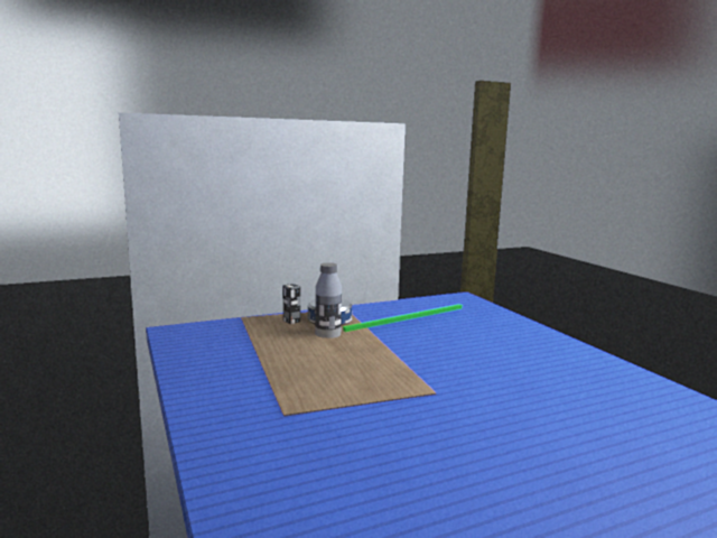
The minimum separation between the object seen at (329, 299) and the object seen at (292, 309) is 6 cm.
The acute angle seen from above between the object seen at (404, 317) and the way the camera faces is 56°.
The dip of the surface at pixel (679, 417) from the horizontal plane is 0°.
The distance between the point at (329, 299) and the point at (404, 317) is 19 cm.
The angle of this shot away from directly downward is 77°.
